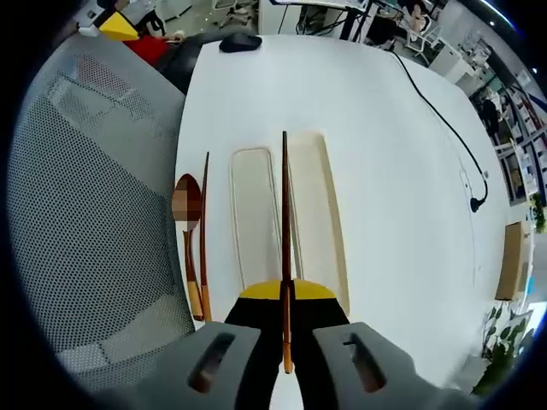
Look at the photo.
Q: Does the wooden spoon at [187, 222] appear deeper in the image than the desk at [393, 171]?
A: no
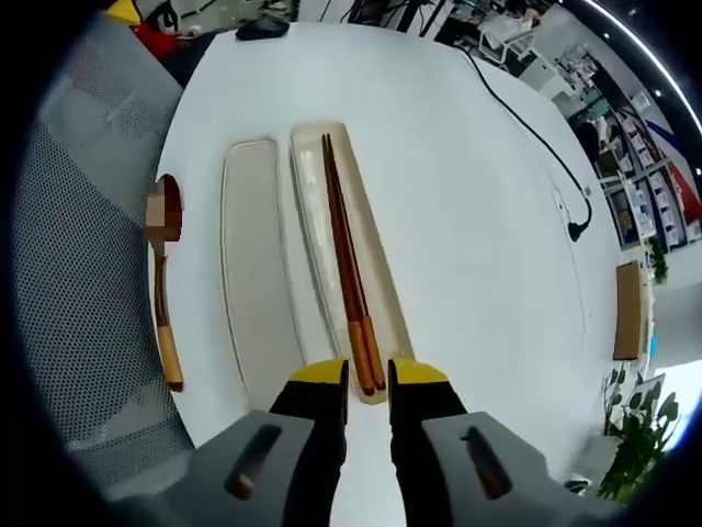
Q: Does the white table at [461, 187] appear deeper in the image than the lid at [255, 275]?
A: yes
